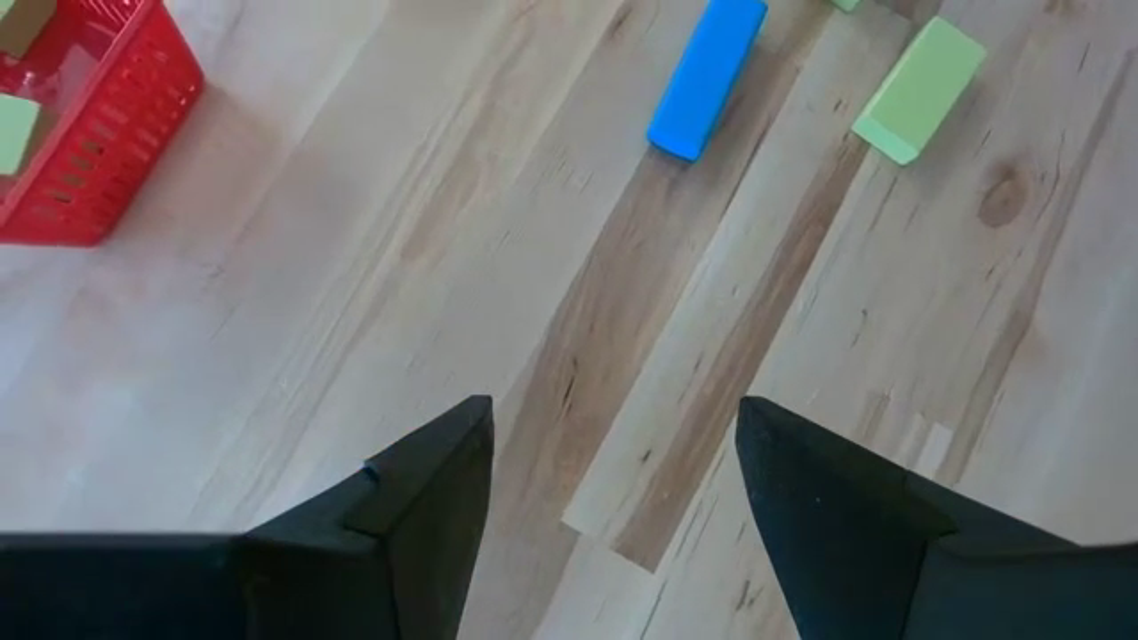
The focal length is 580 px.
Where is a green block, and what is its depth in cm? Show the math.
Location: (920, 88)
Edges: (879, 150), (961, 31)
Span in the image = sqrt((961 - 879)^2 + (150 - 31)^2) = 145 px
Real span ≈ 6.4 cm
Distance from the camera = focal length * real span / span in the image = 580 * 6.4 / 145 = 25.6 cm
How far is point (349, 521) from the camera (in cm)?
6.1
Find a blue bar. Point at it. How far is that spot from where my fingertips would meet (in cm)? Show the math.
Where the fingertips would meet: pixel (626, 425), depth ≈ 11.0 cm
Blue bar: pixel (708, 75), depth ≈ 24.9 cm
Ahead = object depth - fingertip depth = 24.9 - 11.0 = 13.9 cm
Right of the fingertips ≈ 4.8 cm
Down from the fingertips ≈ -12.7 cm
Straight-line distance = sqrt(ahead^2 + right^2 + down^2) = sqrt(13.9^2 + 4.8^2 + (-12.7)^2) = 19.4 cm
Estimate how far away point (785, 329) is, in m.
0.25
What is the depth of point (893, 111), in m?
0.25
